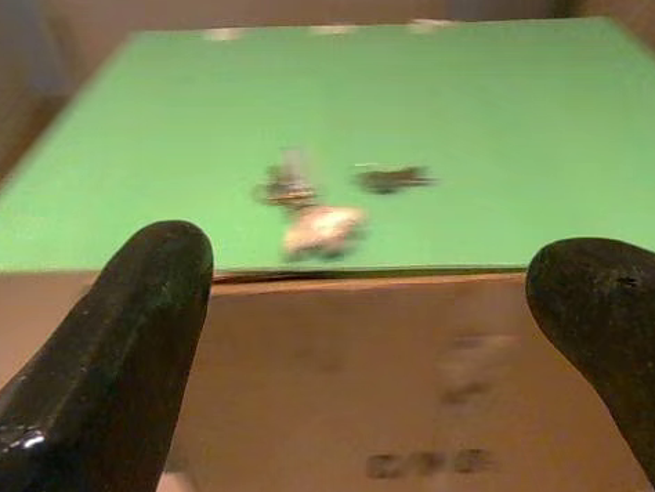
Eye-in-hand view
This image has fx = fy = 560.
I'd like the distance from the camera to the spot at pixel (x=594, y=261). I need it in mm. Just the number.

84

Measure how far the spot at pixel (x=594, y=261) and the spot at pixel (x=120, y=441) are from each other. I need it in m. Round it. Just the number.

0.07

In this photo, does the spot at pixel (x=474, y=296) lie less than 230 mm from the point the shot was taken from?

no

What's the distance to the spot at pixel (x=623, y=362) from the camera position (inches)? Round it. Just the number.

3

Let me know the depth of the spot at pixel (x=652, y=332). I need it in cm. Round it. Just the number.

7

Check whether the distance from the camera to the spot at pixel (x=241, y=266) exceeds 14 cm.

yes

